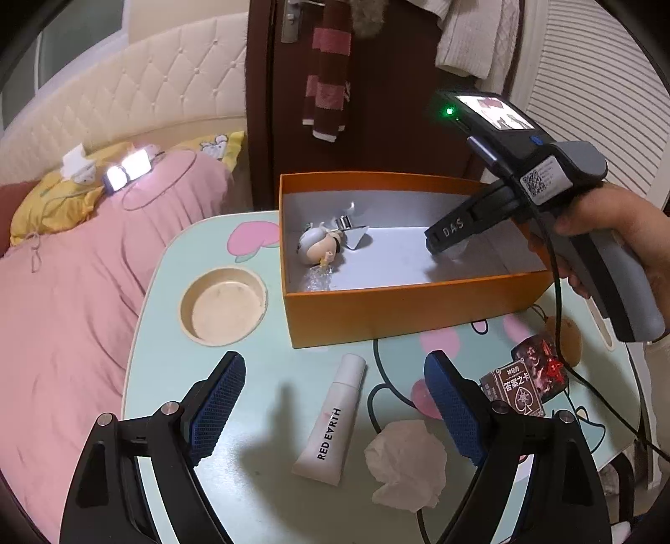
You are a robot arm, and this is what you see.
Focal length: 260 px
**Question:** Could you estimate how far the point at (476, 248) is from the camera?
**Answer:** 0.260 m

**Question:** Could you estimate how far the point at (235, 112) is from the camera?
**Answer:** 0.587 m

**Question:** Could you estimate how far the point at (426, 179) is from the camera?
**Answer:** 0.221 m

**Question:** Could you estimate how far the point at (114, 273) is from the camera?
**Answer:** 0.312 m

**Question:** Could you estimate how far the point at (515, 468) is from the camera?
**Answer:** 0.042 m

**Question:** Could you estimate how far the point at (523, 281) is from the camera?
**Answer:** 0.156 m

